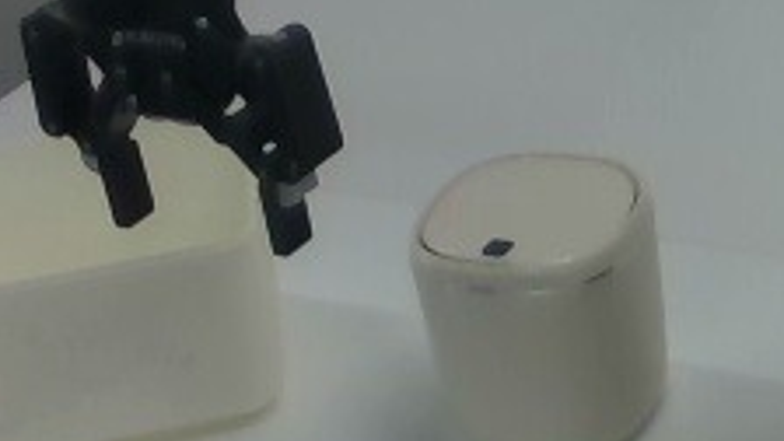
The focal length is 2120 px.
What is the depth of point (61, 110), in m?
0.954
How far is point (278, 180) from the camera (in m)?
0.915
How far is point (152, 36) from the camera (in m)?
0.902
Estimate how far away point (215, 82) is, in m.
0.898
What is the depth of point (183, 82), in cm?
89.7
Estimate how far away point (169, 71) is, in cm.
89.5
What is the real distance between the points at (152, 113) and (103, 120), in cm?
2.5
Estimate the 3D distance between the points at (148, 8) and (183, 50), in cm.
3.2
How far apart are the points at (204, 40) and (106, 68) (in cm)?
5.4
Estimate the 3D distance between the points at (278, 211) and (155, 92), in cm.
7.3
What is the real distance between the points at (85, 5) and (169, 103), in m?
0.062
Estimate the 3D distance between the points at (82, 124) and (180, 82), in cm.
8.6
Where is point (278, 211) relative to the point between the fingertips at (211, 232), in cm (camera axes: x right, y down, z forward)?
3.6, -0.7, -4.1
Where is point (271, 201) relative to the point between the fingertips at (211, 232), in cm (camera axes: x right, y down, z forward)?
3.4, -1.1, -4.5
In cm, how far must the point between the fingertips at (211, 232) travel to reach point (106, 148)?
6.0
